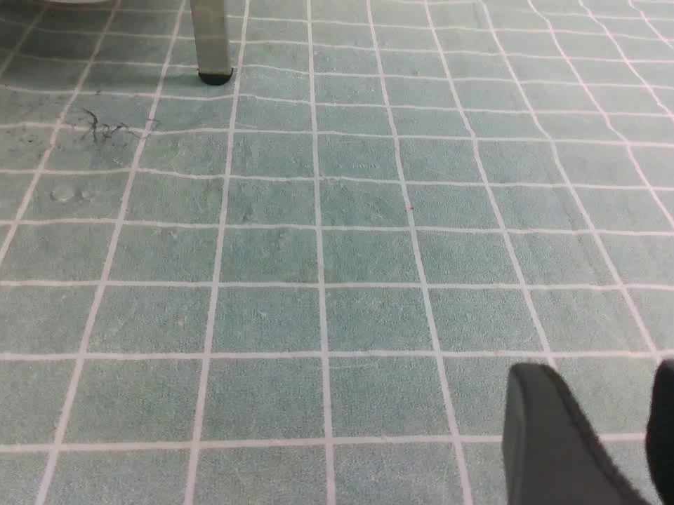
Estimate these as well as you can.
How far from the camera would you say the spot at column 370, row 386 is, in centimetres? 24.4 cm.
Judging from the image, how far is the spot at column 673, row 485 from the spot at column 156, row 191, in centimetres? 26.2 cm.
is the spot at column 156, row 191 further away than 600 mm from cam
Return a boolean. False
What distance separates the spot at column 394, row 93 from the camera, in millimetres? 405 mm.
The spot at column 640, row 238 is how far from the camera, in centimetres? 32.1 cm.
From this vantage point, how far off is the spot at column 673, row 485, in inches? 4.5 in.
